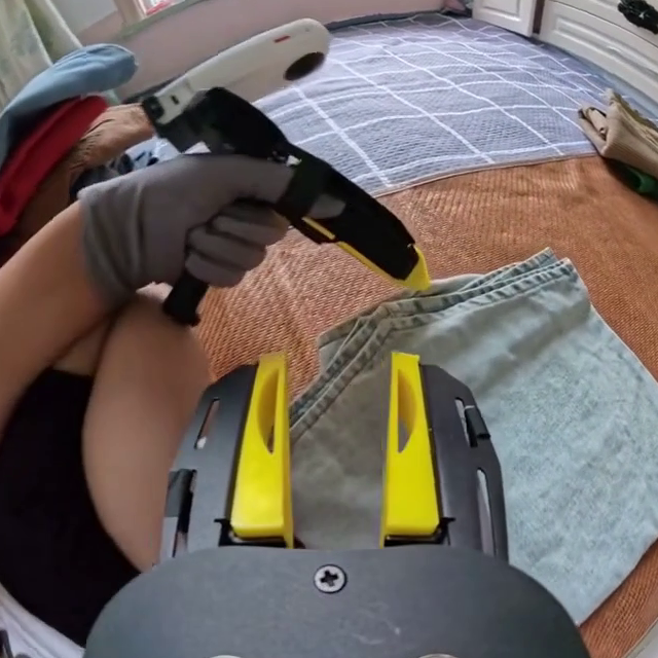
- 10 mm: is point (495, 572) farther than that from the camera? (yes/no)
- yes
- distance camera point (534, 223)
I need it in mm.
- 270 mm
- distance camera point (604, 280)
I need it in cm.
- 22.6 cm
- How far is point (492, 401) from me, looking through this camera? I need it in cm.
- 18.6 cm
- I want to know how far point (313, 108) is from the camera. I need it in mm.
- 460 mm
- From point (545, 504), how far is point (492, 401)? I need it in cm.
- 8.7 cm
